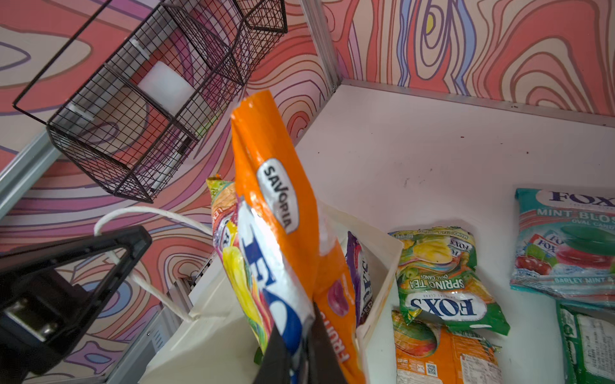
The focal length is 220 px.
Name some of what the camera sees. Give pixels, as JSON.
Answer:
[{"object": "purple packet", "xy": [361, 276]}, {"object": "white cord handle", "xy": [146, 210]}]

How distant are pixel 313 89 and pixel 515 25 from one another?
17.40 inches

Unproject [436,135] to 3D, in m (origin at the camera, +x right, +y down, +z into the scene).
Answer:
(0.299, -0.111, 0.454)

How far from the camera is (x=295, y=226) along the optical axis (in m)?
0.070

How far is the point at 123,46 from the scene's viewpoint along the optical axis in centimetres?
32.9

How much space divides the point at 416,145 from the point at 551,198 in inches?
8.41

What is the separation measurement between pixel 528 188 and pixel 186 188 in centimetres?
66.2

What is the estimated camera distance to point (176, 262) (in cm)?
57.6

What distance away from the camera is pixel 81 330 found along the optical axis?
13.8 centimetres

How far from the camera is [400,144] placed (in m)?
0.481

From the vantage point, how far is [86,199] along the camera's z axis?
0.400 meters

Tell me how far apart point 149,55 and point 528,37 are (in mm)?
625

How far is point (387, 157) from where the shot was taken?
48.0 centimetres

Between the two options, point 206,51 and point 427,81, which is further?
point 427,81

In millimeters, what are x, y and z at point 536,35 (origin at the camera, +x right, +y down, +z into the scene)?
(388, -234, 346)

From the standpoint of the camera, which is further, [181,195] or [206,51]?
[181,195]

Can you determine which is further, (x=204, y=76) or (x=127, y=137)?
(x=204, y=76)

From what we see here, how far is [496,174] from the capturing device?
37.4 cm
